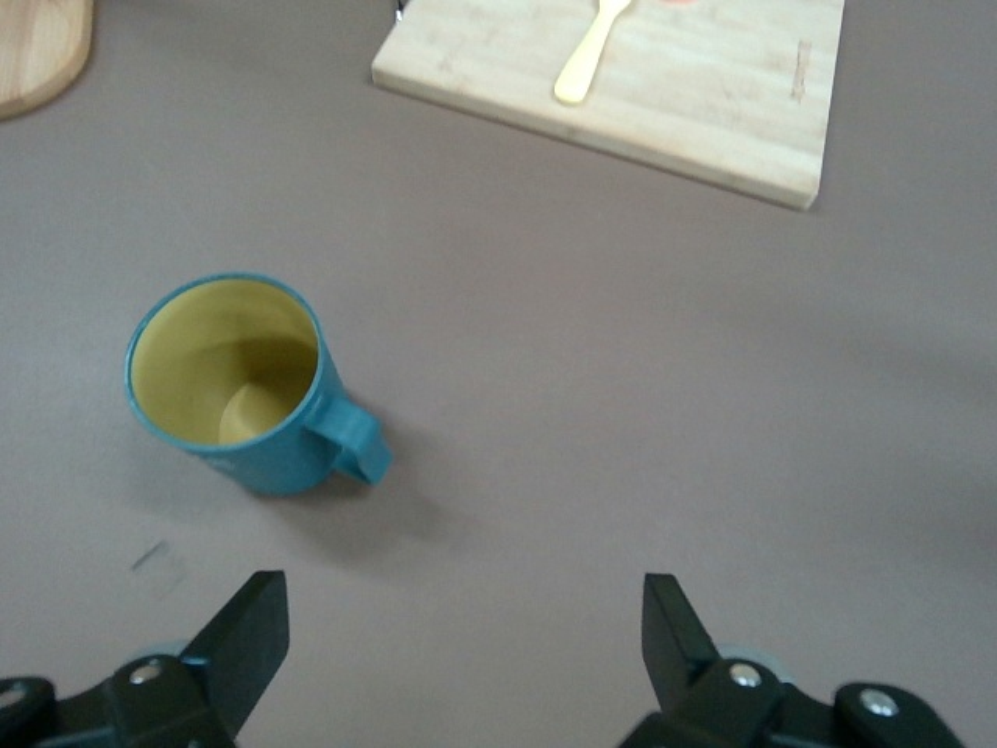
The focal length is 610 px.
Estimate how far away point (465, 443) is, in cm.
34.3
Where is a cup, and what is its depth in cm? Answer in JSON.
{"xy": [234, 381], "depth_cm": 33.4}
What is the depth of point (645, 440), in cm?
35.0
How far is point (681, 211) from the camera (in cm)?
41.8
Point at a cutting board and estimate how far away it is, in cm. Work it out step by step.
Position in the image: (711, 89)
Edge pixels: (382, 47), (829, 105)
Size in pixels = √((829 - 382)² + (105 - 47)²) = 451 px
Actual size ≈ 33.3 cm
Distance from the camera = focal length × actual size / size in pixels = 610 × 33.3 / 451 = 45.0 cm
